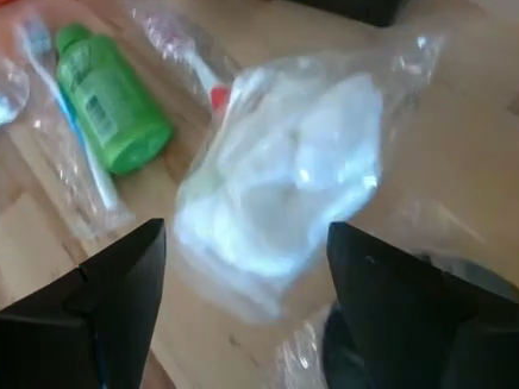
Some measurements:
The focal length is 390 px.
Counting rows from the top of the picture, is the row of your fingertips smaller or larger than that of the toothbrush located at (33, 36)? larger
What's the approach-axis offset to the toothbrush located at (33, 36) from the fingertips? 17.4 centimeters
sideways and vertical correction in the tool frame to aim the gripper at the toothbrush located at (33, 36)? 13.0 centimeters to the left / 5.7 centimeters up
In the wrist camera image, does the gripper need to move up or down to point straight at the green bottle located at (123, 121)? up
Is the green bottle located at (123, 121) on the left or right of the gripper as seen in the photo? left
